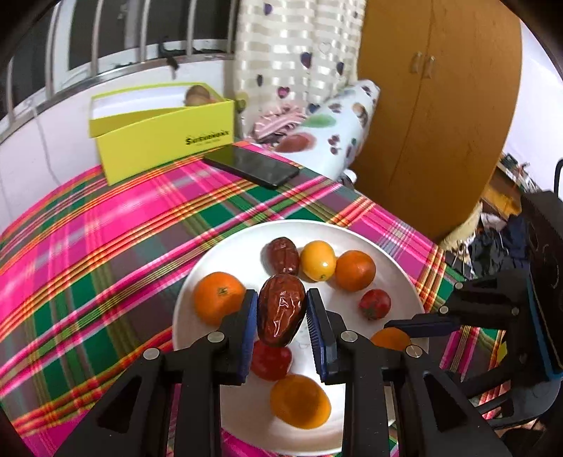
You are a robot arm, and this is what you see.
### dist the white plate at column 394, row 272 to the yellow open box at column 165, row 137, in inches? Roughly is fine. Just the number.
15

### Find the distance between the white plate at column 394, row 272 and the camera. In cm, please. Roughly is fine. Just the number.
18

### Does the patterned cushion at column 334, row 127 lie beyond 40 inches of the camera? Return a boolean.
False

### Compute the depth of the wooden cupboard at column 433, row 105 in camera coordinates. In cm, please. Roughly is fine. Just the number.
56

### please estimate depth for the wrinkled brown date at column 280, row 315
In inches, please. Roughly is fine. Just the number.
4

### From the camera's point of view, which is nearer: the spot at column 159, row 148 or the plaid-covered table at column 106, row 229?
plaid-covered table at column 106, row 229

